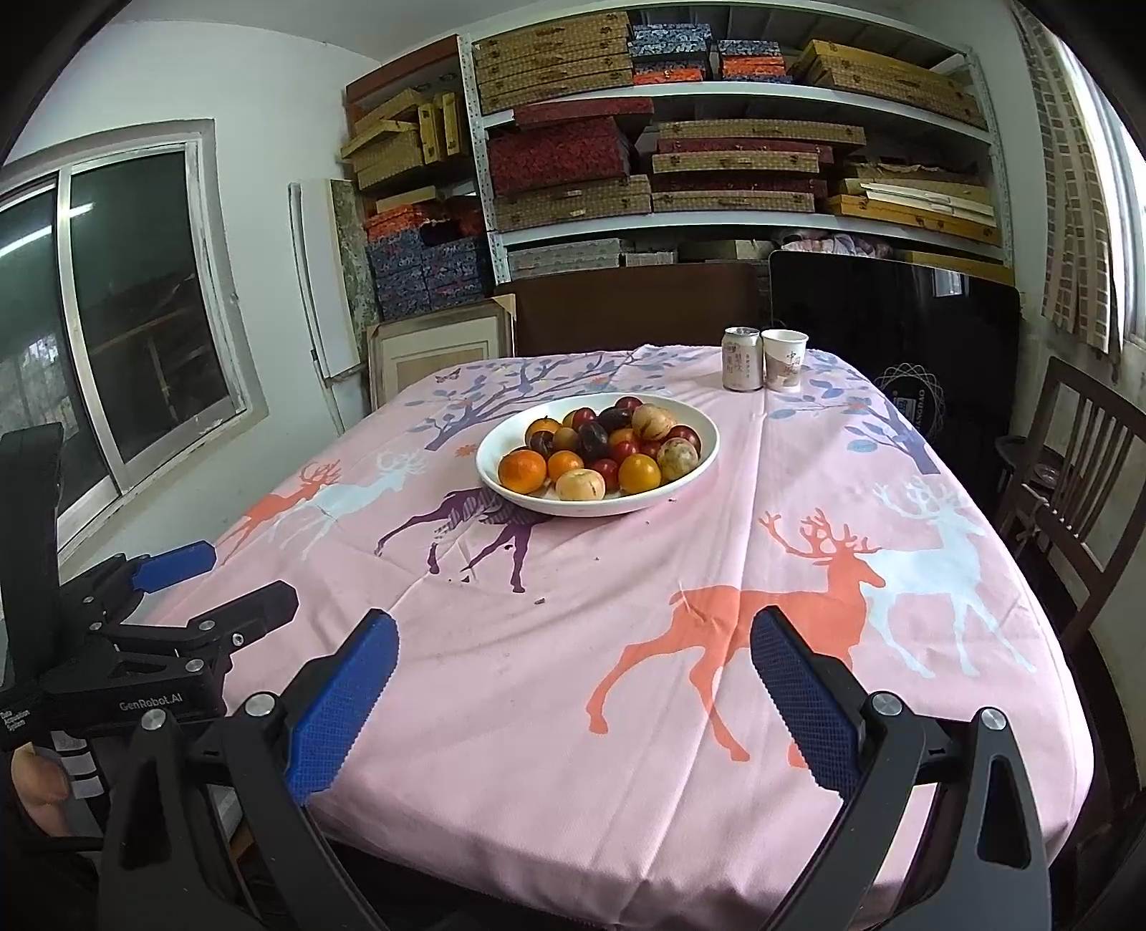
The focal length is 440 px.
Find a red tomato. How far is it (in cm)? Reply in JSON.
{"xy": [607, 467], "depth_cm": 41.6}
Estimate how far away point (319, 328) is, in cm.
141.5
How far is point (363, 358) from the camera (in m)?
1.654
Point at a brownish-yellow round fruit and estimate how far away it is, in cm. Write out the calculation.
Pixel: (519, 470)
Endpoints: (498, 471), (546, 471)
Span in the image = 546 - 498 = 48 px
Real span ≈ 4.6 cm
Distance = focal length · real span / span in the image = 440 · 4.6 / 48 = 42.2 cm
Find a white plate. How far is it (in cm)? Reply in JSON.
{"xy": [507, 435], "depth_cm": 52.5}
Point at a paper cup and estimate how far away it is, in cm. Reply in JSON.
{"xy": [786, 347], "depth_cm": 56.4}
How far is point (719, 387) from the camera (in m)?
0.657
